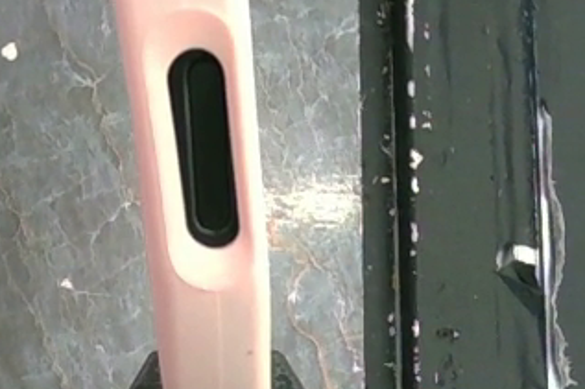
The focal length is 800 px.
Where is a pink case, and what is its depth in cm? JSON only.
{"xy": [185, 100], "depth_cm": 7.3}
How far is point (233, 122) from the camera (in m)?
0.07
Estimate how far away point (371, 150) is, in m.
0.35
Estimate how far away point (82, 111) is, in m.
0.33
